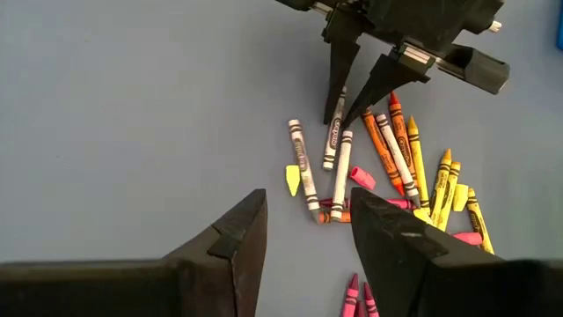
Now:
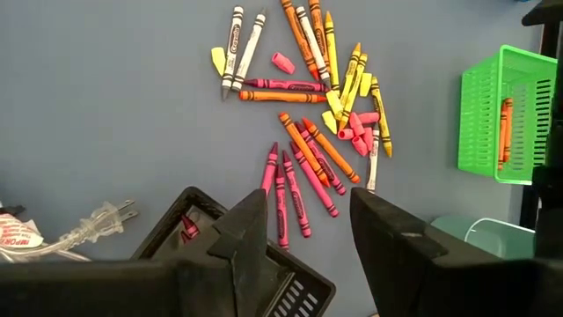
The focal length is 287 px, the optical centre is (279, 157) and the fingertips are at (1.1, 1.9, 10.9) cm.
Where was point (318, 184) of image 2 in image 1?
out of view
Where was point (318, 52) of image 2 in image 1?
[403, 164]
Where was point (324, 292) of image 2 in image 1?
out of view
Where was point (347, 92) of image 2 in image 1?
[439, 209]
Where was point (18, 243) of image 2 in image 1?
out of view
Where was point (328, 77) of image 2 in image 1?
[417, 194]
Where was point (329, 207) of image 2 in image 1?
out of view
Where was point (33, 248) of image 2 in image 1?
out of view
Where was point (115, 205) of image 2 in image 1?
out of view
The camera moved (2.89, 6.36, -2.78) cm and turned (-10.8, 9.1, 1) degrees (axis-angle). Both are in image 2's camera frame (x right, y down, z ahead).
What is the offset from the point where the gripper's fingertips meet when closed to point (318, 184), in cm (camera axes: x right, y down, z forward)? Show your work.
In image 1: out of view, so can't triangulate
Depth by eye ≈ 29.4 cm
Right of the camera = (x - centre x) × depth / focal length = (318 - 279) × 29.4 / 287 = 4.0 cm
Down from the camera = (y - centre y) × depth / focal length = (184 - 157) × 29.4 / 287 = 2.8 cm
Offset = (right, down, depth) - fingertips = (4.0, 2.8, 29.4) - (1.1, 1.9, 10.9) = (2.9, 0.9, 18.5) cm
Is that point where the fingertips would close? no
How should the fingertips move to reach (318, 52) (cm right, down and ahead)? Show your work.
In image 1: (403, 164)
Lens distortion: small
With the camera's turn undone = (403, 164) rotated by (10.8, -9.1, -1) degrees = (353, 109)
Disparity in y = 109 - 52 = 57 px
Pixels from centre = 109 - 157 = -48 px
Depth = (focal length × move down - pixels from centre × move ahead) / disparity = (287 × 6.36 - (-48) × (-2.78)) / 57 = (1825.32 - 133.44) / 57 = 1691.88 / 57 = 29.7 cm
Right of the camera = (x - centre x) × depth / focal length = (318 - 279) × 29.7 / 287 = 4.0 cm
Down from the camera = (y - centre y) × depth / focal length = (52 - 157) × 29.7 / 287 = -10.9 cm
Offset = (right, down, depth) - fingertips = (4.0, -10.9, 29.7) - (1.1, 1.9, 10.9) = (2.9, -12.8, 18.8) cm
Is that point where the fingertips would close? no
